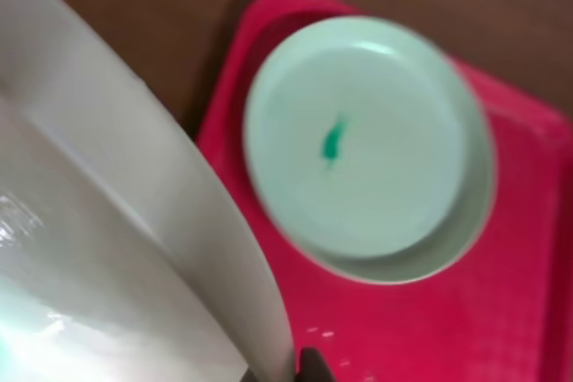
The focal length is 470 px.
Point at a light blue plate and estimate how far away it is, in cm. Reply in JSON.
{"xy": [368, 142], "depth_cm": 34.2}
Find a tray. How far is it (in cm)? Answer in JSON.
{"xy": [445, 349], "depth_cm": 32.6}
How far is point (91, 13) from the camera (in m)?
0.300
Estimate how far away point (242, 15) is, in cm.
33.5
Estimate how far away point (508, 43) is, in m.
0.418
